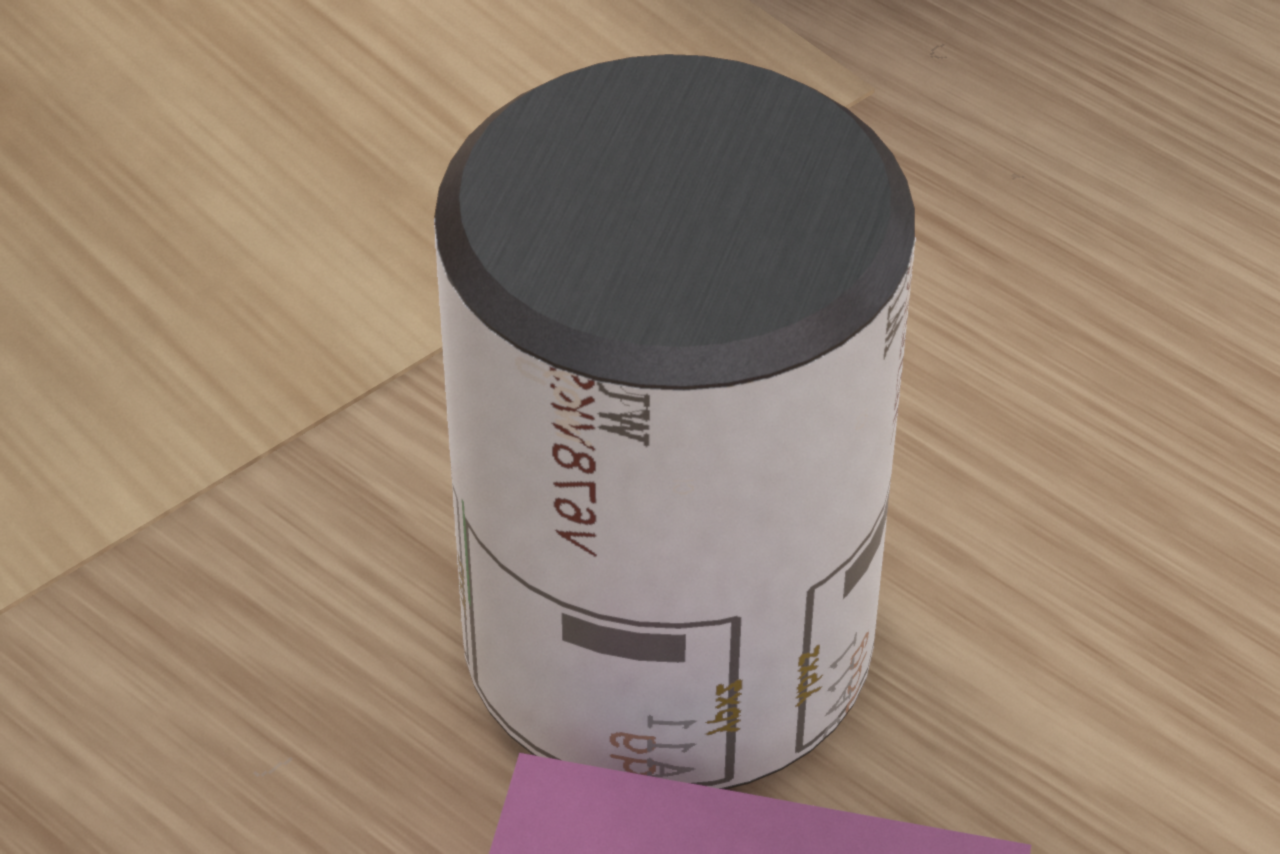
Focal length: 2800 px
Depth check: which is nearer the camera, the can near [672, 411] or the point at [444, 446]?
The can near [672, 411] is the nearer one.

Camera distance of the point at [842, 272]?
Looks like 0.415 m.

Tell me the distance between the camera and the point at [479, 562].
The camera is 0.462 m from the point at [479, 562].

Give the depth of the point at [886, 568] relative to the camera.
I'd estimate 0.520 m.

